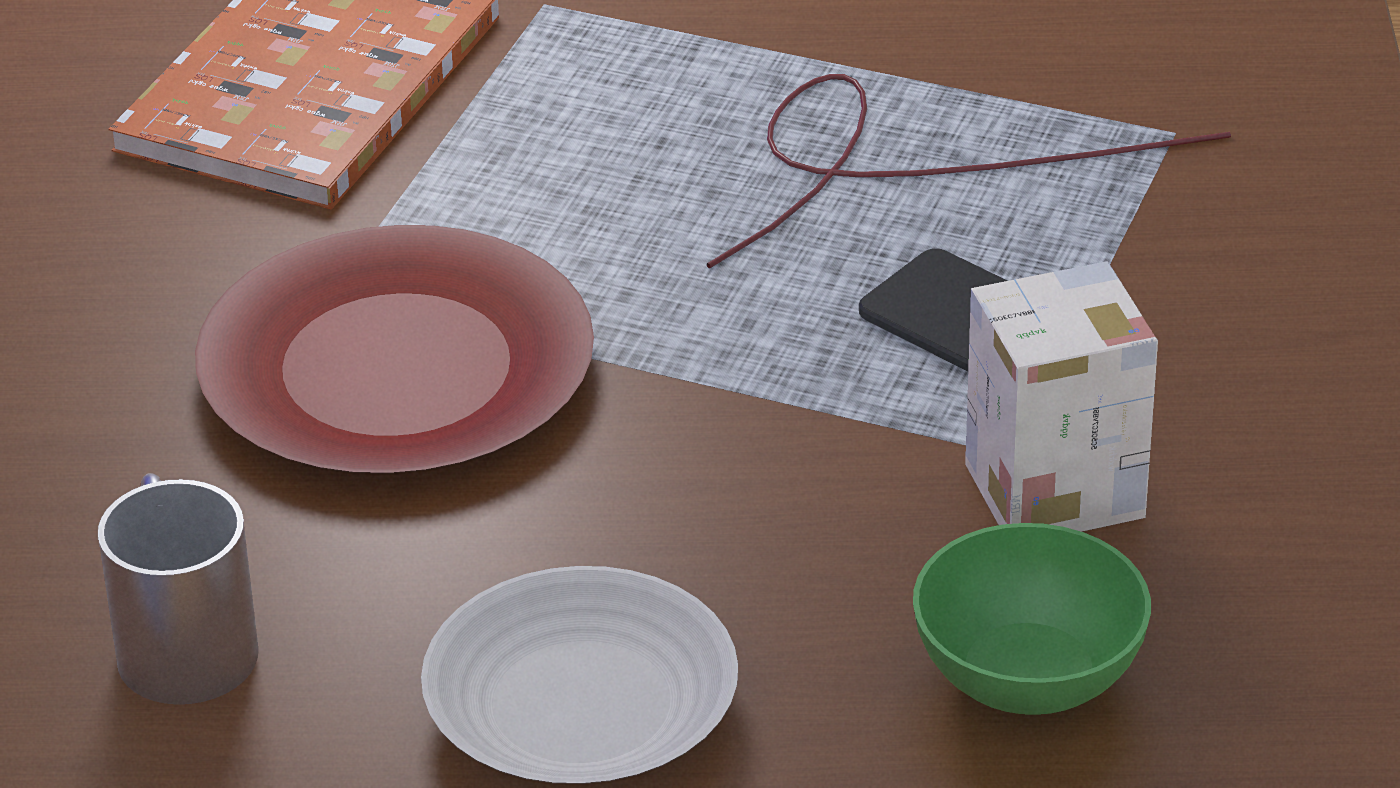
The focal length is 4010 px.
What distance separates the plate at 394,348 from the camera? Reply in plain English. Around 2.24 metres.
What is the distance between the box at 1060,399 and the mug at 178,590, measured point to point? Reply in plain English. Around 0.46 metres.
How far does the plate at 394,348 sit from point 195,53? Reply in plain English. They're about 0.31 metres apart.
